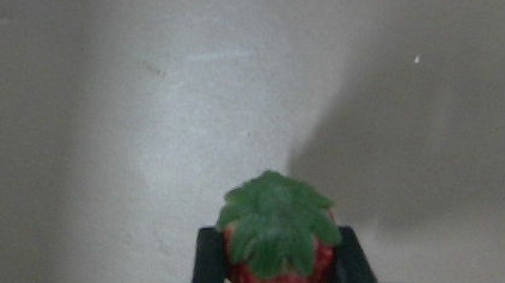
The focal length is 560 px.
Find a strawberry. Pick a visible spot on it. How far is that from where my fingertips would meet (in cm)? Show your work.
Where the fingertips would meet: pixel (275, 262), depth ≈ 16.0 cm
Strawberry: pixel (278, 227), depth ≈ 13.2 cm
Forward = object depth − fingertip depth = 13.2 − 16.0 = -2.8 cm
Right of the fingertips ≈ -0.2 cm
Down from the fingertips ≈ -1.8 cm
Total distance = √(forward² + right² + down²) = √((-2.8)² + (-0.2)² + (-1.8)²) = 3.3 cm
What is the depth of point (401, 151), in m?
0.17
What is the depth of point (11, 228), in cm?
21.6
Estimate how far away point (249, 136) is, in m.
0.18
